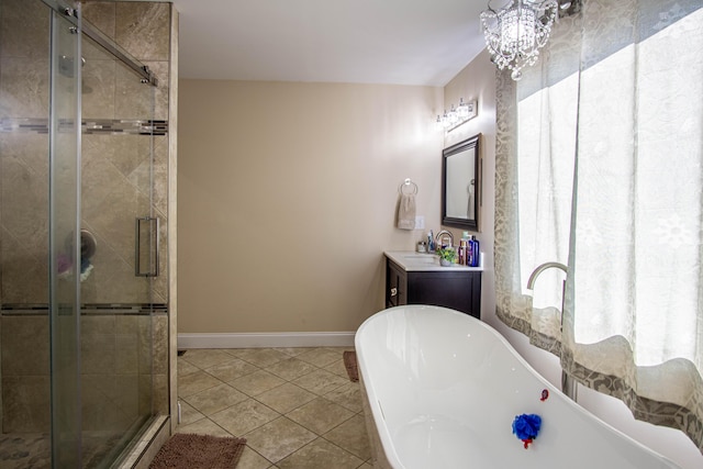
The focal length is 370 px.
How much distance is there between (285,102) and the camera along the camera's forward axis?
11.2ft

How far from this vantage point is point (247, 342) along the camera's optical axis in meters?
3.47

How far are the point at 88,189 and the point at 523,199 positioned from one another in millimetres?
2082

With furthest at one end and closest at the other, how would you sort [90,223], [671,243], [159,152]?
1. [159,152]
2. [90,223]
3. [671,243]

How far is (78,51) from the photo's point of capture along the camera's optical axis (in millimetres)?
1419

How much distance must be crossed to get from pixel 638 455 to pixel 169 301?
2.18 meters

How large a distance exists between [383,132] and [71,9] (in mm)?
2486

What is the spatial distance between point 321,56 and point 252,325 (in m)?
2.40

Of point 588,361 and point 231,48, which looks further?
point 231,48

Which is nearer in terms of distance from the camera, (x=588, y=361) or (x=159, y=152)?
(x=588, y=361)

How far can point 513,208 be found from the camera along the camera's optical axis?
1.95m

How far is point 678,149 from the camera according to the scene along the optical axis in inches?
41.6

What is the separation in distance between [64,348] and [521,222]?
205 cm

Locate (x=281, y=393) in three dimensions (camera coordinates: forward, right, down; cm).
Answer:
(264, -49, 113)

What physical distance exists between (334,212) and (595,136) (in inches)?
93.3

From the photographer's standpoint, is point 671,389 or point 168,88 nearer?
point 671,389

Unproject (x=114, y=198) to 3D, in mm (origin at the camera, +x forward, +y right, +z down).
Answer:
(1907, -1208, -185)

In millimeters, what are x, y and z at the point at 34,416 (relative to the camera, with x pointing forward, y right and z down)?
(1591, -1349, 776)

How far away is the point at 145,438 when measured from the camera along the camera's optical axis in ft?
6.34

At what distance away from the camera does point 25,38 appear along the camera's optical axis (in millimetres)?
1439

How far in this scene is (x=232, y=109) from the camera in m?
3.37

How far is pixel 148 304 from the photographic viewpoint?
6.92ft

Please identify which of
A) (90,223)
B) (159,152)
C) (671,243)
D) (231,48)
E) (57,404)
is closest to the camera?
(671,243)
